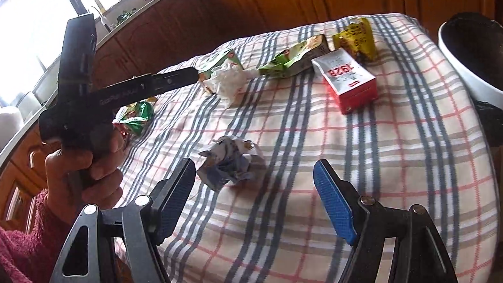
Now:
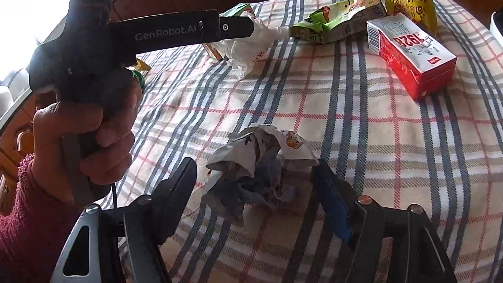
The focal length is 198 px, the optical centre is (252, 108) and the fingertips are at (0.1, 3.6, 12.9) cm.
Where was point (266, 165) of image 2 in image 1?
[234, 159]
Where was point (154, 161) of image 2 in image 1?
[166, 167]
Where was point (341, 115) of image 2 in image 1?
[289, 128]
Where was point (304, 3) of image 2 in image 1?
[277, 43]
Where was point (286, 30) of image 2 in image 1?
[257, 70]
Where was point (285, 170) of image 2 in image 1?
[250, 164]
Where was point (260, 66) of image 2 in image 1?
[240, 98]
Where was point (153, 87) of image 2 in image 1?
[161, 115]
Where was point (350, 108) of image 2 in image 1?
[295, 124]
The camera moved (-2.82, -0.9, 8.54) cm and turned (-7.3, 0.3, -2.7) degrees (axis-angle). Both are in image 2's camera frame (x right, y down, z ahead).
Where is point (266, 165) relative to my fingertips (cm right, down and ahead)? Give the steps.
In image 1: (234, 159)
Lens distortion: small
Without the rotation = (234, 159) rotated by (7.3, -0.3, 2.7) degrees = (232, 132)
Parallax in x = 232 - 266 = -34 px
Pixels from centre = 232 - 252 = -20 px
Depth = (focal length · move right - pixels from centre · move ahead) / parallax = (198 · (-2.82) - (-20) · 8.54) / (-34) = (-558.36 - (-170.8)) / (-34) = -387.56 / (-34) = 11.4 cm
Right of the camera = (x - centre x) · depth / focal length = (266 - 252) · 11.4 / 198 = 0.8 cm
Down from the camera = (y - centre y) · depth / focal length = (165 - 108) · 11.4 / 198 = 3.3 cm
From the fingertips = (right, down, depth) - fingertips = (0.8, 3.3, 11.4) - (0.1, 3.6, 12.9) = (0.7, -0.3, -1.5) cm
Between the fingers? yes
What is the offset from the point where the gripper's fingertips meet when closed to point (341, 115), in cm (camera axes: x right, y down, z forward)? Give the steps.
In image 1: (289, 128)
Lens distortion: too large to triangulate
Depth by eye ≈ 14.0 cm
Right of the camera ≈ 6.8 cm
Down from the camera ≈ 0.5 cm
From the fingertips = (right, down, depth) - fingertips = (6.8, 0.5, 14.0) - (0.1, 3.6, 12.9) = (6.7, -3.1, 1.1) cm
Between the fingers? no
